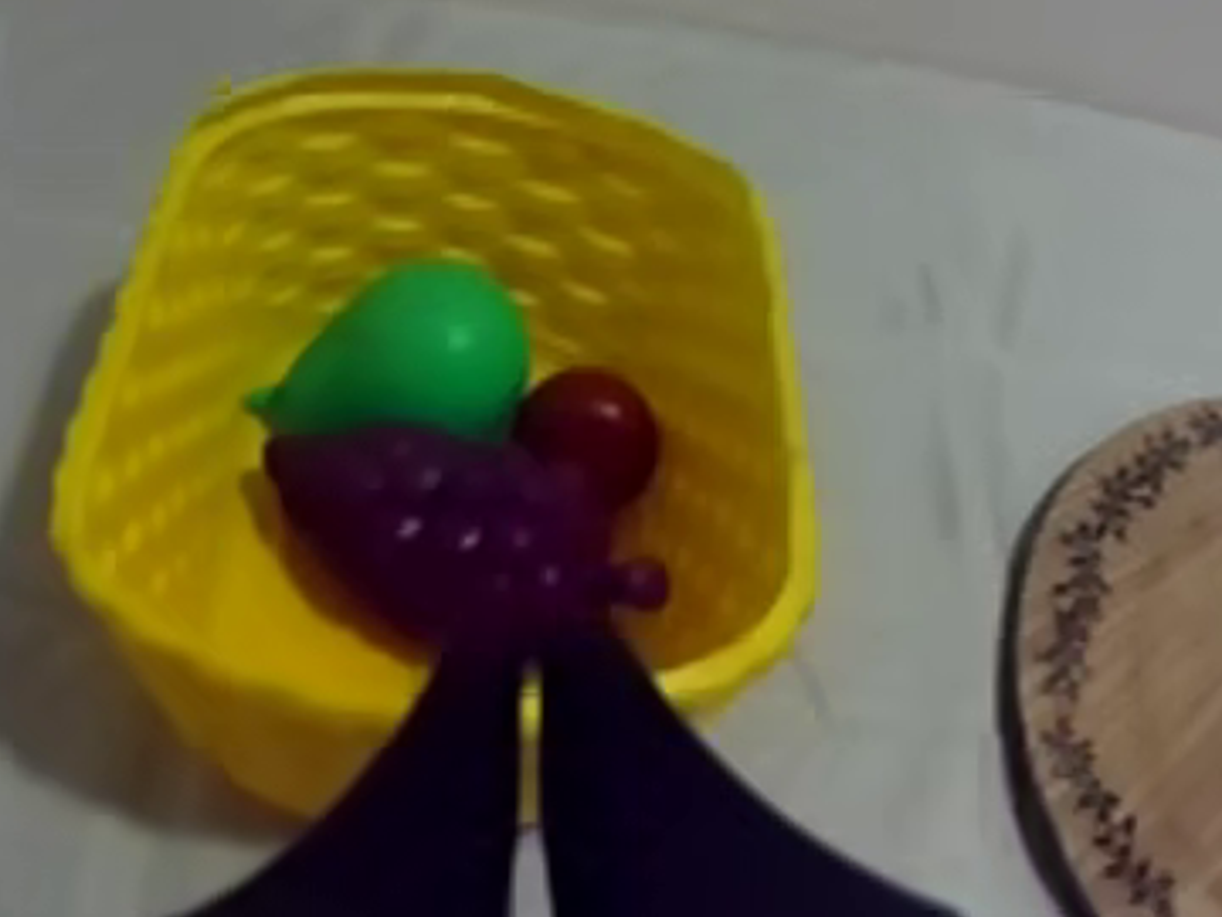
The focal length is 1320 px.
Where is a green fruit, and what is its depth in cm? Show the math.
Position in the image: (419, 358)
Edges: (308, 346), (528, 351)
Apparent size = sqrt((528 - 308)^2 + (351 - 346)^2) = 220 px
Physical size: about 7.1 cm
Depth = focal length * physical size / apparent size = 1320 * 7.1 / 220 = 42.6 cm
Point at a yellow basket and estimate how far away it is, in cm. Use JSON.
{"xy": [354, 168], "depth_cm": 43.8}
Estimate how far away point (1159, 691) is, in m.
0.396
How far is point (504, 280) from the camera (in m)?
0.465
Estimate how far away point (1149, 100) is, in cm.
66.3
